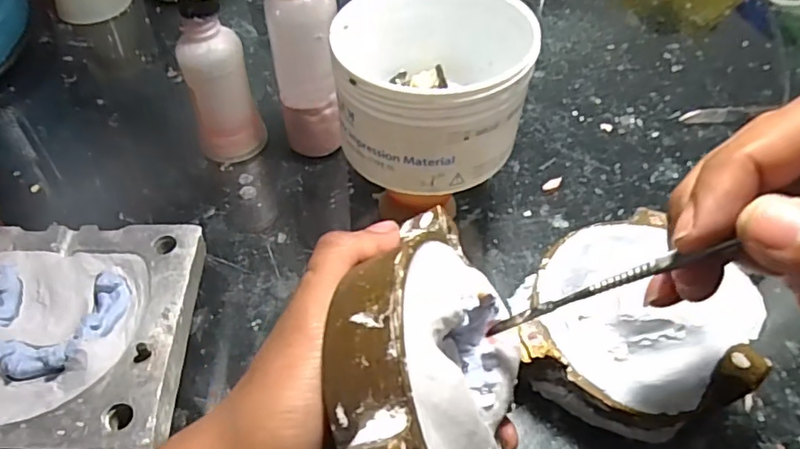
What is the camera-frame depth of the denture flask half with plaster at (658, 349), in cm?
26.1
